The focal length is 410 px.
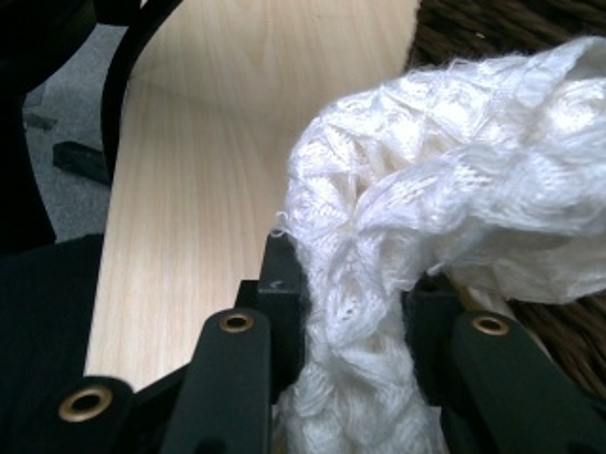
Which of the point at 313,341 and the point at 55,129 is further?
the point at 55,129

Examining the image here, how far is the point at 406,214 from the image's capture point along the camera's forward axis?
7.0 cm

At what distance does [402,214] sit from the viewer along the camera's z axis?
7.0 centimetres

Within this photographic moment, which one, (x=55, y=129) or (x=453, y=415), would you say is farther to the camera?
(x=55, y=129)

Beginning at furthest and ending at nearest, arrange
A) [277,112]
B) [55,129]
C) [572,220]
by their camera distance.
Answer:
1. [55,129]
2. [277,112]
3. [572,220]

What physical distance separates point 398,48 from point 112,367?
222 millimetres

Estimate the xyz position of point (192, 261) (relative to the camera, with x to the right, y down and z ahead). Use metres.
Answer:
(-0.043, 0.014, 0.159)

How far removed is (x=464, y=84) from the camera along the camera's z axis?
77 mm

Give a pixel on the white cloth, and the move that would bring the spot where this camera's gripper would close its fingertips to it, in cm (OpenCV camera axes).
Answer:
[468,210], offset (1.9, -0.9, -4.7)

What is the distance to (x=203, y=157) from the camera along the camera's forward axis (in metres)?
0.188

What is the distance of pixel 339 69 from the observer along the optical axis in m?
0.229

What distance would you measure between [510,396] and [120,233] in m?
0.150

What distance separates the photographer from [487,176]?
2.59 inches

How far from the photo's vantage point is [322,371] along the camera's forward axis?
77 mm

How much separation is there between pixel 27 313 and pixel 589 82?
234mm

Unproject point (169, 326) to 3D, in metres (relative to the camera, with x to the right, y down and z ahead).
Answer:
(-0.047, 0.035, 0.145)

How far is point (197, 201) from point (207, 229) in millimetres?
15

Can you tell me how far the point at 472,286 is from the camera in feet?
0.261
